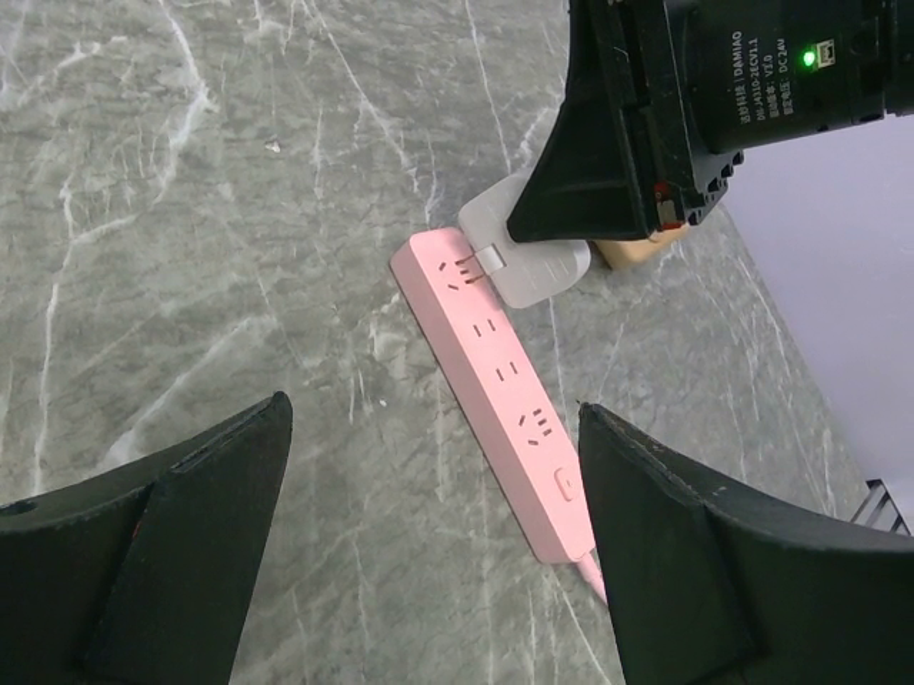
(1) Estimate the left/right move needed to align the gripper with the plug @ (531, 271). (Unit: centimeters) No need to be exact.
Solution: right: 4 centimeters
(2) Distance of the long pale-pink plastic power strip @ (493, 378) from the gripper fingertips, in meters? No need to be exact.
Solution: 0.16 meters
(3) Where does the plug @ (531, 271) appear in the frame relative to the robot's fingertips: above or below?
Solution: above
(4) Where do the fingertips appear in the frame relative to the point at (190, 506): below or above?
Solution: above
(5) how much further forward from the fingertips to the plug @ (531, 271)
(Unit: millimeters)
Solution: 136 millimeters
